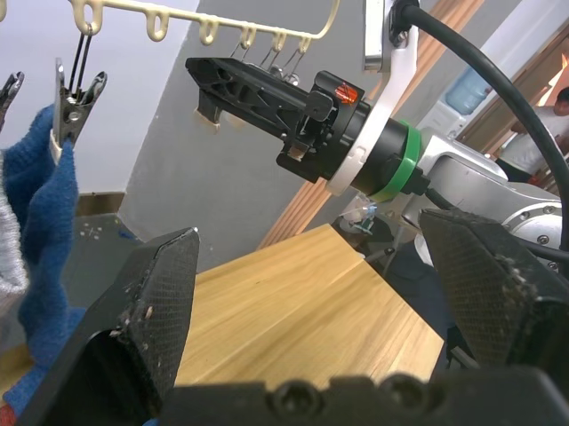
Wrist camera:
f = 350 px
Pixel column 216, row 303 or pixel column 196, row 256, which one's closer? Tell me briefly. -> Closer: pixel column 196, row 256
Let me know the depth of pixel column 301, row 325. Round it. Tell me briefly. -> I'd estimate 44 centimeters.
For this image, is pixel column 292, row 116 less than 40 centimeters away from the camera? -> yes
